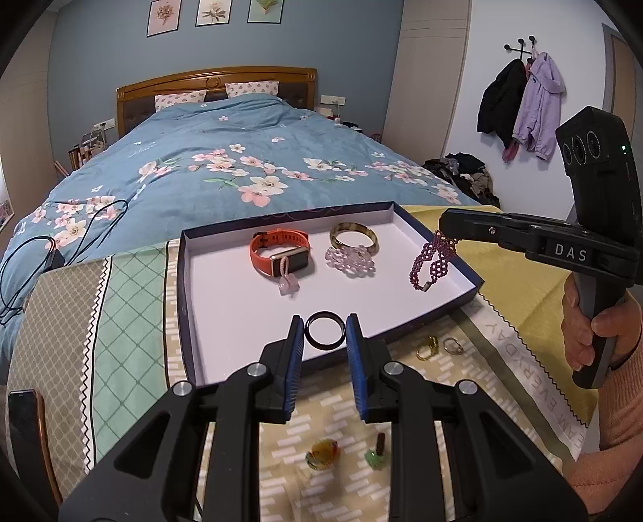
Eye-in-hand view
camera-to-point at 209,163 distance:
23.6 in.
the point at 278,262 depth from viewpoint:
9.5 in.
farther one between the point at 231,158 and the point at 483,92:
The point at 483,92.
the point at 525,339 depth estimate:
8.4 in.
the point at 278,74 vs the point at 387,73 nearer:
The point at 278,74.
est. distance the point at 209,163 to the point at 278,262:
20.6 in.
